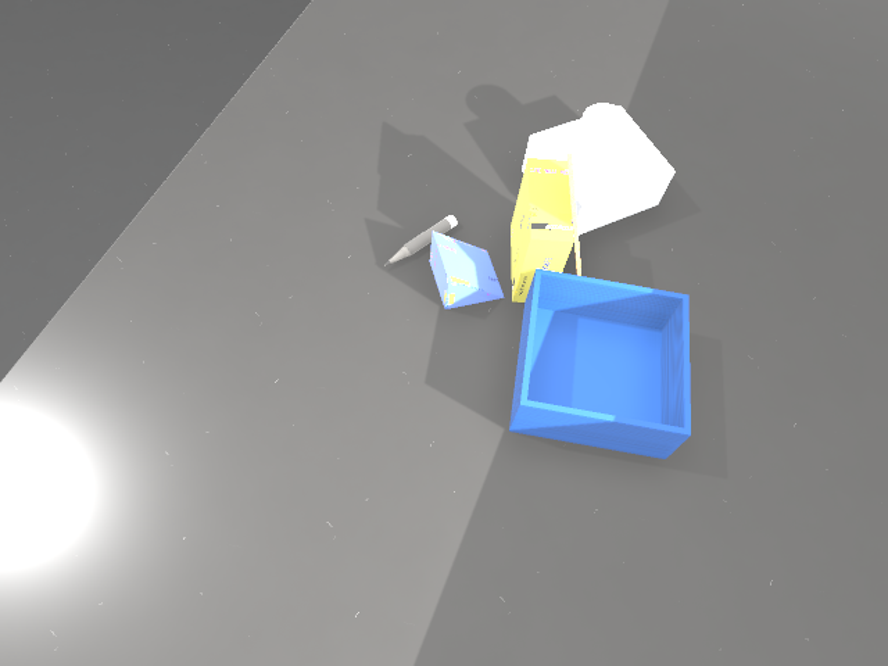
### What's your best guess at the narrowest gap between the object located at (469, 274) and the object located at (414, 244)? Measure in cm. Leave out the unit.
1.6

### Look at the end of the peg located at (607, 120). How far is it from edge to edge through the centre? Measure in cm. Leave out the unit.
5.3

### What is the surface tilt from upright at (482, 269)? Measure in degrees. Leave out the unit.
51

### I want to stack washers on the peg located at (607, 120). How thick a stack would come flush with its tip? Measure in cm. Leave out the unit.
3.7

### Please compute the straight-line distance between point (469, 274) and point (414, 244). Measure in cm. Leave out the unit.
7.5

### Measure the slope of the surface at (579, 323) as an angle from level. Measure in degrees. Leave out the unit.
0

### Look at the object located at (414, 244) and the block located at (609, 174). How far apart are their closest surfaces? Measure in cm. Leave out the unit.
10.8

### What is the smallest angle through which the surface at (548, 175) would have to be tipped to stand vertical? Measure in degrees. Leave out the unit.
90

